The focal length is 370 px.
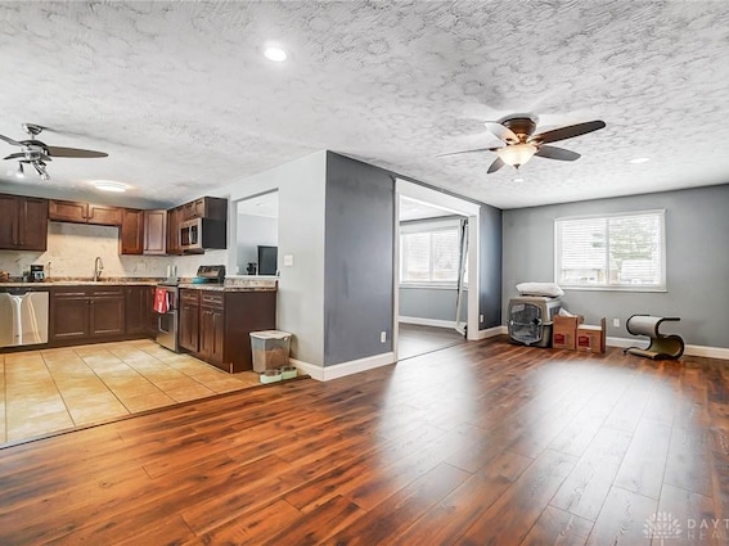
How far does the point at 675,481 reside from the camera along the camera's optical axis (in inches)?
77.2

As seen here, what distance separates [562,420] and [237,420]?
8.24 ft

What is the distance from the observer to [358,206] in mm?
4316

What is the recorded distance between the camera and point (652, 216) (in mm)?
5673

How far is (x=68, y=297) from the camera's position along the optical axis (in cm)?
572

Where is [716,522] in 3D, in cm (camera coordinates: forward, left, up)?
(163, -161, -114)

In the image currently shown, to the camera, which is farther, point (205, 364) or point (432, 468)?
point (205, 364)

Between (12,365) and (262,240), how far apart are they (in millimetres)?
3950

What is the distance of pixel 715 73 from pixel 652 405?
8.53ft

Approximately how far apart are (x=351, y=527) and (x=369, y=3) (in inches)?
96.4

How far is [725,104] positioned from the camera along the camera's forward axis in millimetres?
2741

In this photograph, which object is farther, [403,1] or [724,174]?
[724,174]

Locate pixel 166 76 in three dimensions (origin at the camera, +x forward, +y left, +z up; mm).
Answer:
(2538, 1345, 1341)

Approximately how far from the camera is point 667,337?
5.04 meters

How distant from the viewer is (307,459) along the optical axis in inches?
87.4

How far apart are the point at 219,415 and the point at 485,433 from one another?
2034 millimetres

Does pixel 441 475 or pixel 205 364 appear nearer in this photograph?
pixel 441 475

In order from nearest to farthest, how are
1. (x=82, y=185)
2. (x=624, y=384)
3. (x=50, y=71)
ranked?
(x=50, y=71)
(x=624, y=384)
(x=82, y=185)

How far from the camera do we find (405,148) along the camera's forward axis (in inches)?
153

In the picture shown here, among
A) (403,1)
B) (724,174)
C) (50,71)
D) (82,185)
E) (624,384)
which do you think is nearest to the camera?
(403,1)

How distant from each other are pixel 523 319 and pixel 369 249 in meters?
3.15

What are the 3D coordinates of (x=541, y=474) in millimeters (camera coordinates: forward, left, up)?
(2032, -998, -1132)

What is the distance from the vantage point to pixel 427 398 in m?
3.32
